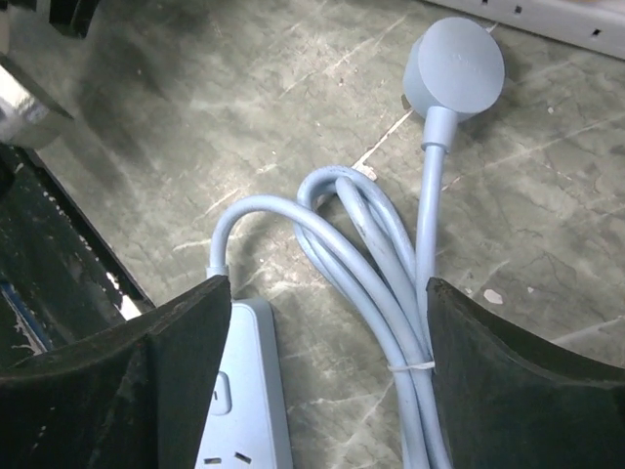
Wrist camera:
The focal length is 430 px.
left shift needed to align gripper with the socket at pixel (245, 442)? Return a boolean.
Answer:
True
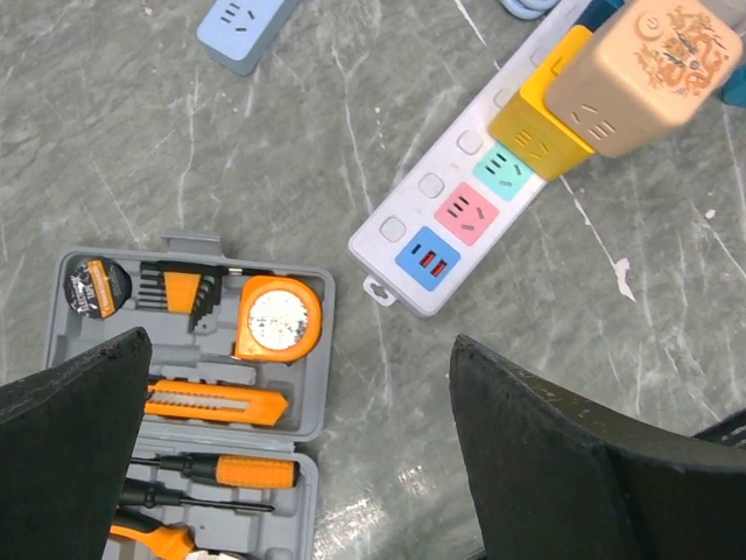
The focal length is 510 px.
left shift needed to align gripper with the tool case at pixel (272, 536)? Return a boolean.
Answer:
True
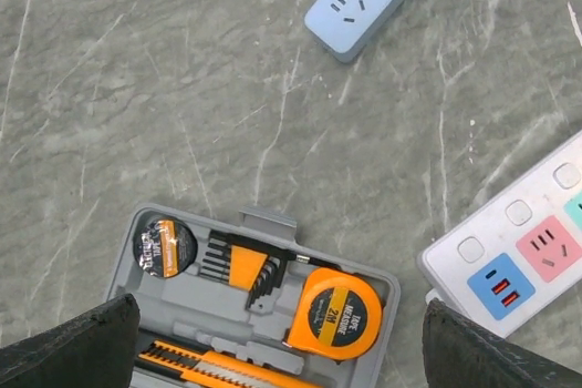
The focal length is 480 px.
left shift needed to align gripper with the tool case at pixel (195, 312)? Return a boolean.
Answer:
True
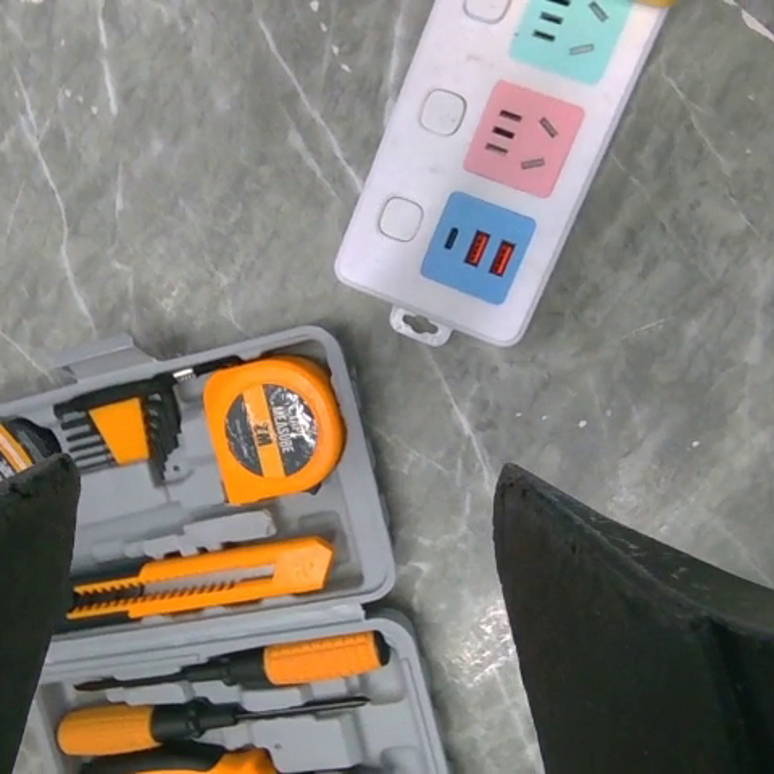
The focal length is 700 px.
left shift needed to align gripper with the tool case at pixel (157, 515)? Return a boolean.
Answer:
True
